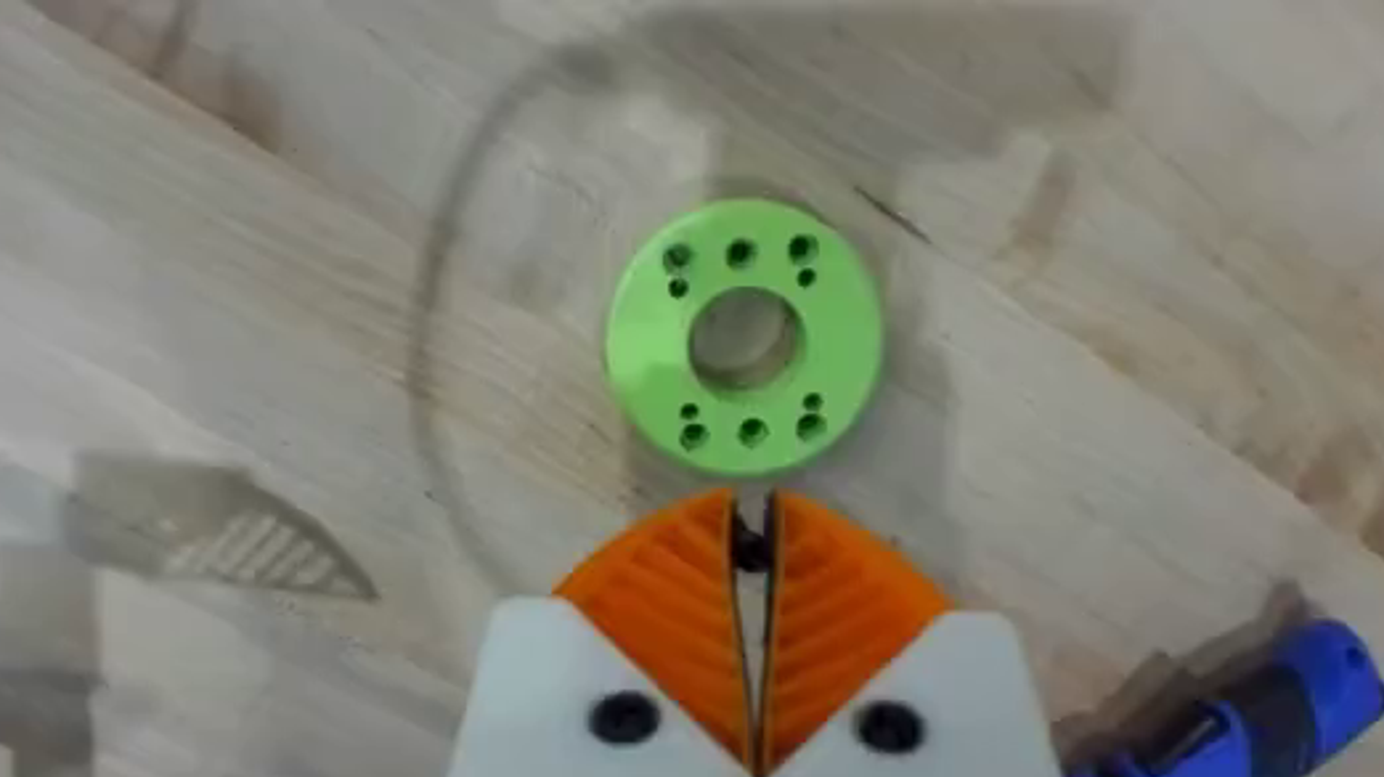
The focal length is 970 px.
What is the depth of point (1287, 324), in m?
0.334
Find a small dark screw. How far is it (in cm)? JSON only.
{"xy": [624, 719], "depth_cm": 14.3}
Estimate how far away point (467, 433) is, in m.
0.329
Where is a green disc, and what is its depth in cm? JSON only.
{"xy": [741, 428], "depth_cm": 31.8}
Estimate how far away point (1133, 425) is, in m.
0.343
